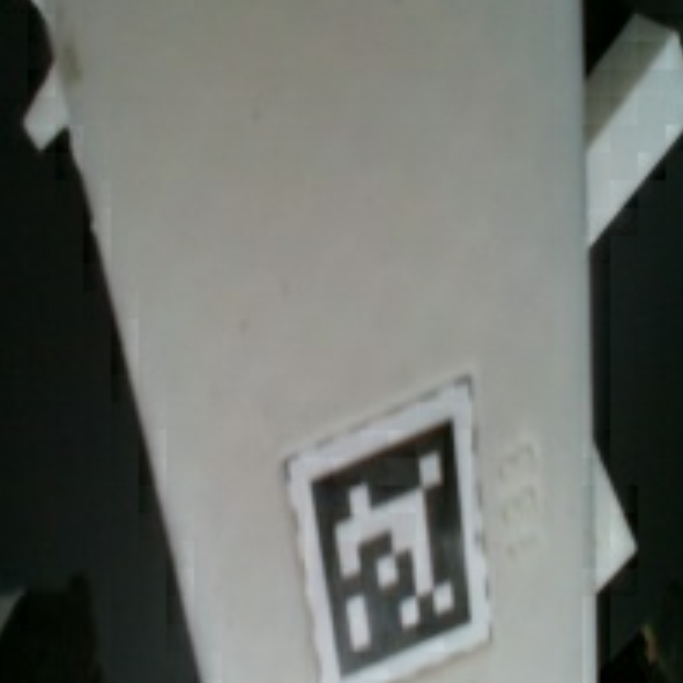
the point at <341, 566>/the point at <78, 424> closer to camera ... the point at <341, 566>
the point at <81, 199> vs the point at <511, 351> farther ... the point at <81, 199>
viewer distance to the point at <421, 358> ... 6.9 cm
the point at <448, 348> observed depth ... 7.0 cm
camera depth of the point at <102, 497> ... 27.0 cm
